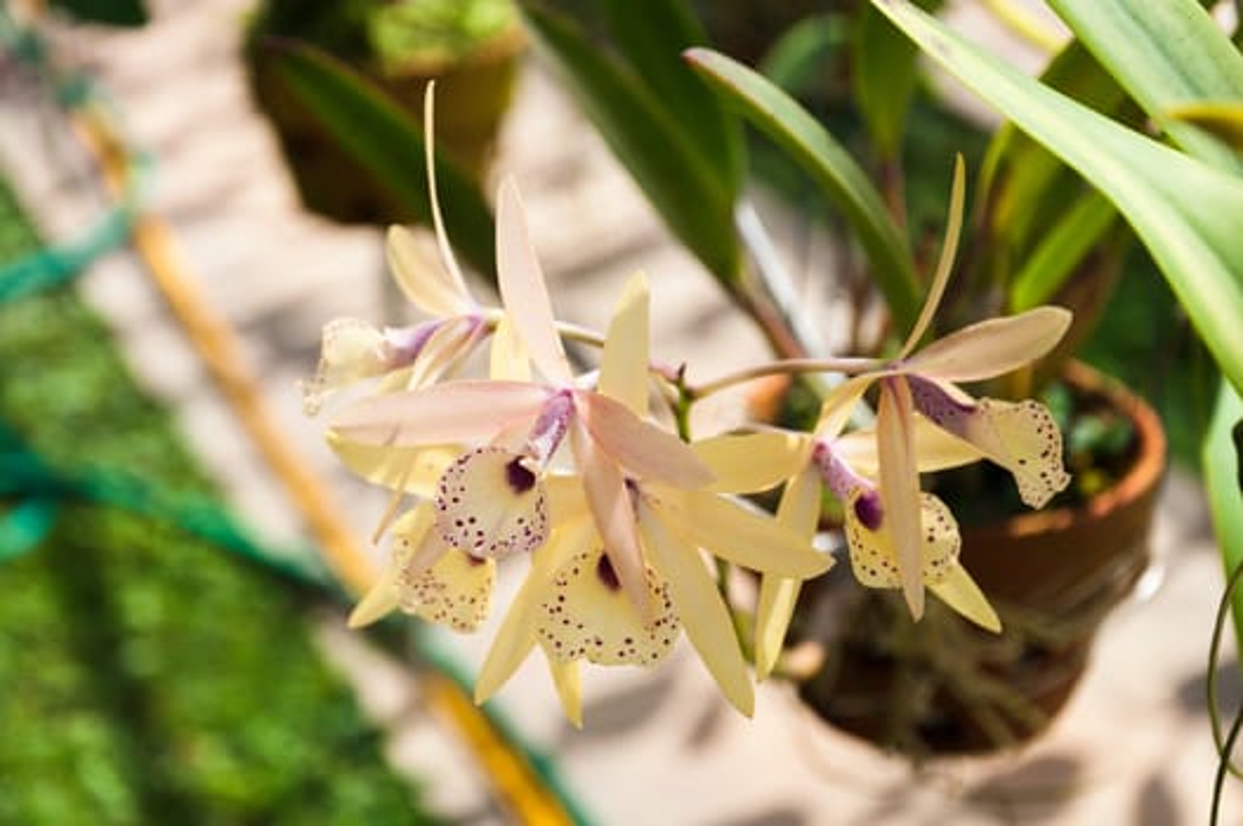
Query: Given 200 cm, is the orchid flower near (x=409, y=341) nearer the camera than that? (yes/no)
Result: yes
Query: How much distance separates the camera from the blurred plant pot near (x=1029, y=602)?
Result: 108.1 cm
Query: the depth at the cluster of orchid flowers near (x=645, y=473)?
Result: 69.7 cm
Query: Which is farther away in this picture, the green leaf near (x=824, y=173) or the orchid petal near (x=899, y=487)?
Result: the green leaf
